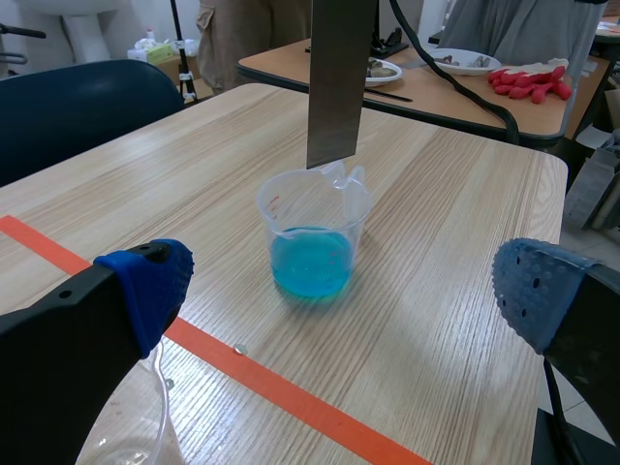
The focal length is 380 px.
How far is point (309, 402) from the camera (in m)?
0.271
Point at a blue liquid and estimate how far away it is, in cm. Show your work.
Pixel: (311, 263)
Opposite edges: (272, 266), (351, 263)
Span in pixels = sqrt((351 - 272)**2 + (266 - 263)**2) = 79 px
Actual span ~ 7.0 cm
Depth = focal length * actual span / span in pixels = 380 * 7.0 / 79 = 33.7 cm
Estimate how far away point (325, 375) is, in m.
0.288
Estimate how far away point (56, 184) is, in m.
0.479
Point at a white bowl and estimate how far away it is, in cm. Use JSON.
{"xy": [463, 57], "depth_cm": 94.4}
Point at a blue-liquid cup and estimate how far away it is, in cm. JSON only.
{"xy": [315, 210], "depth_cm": 37.2}
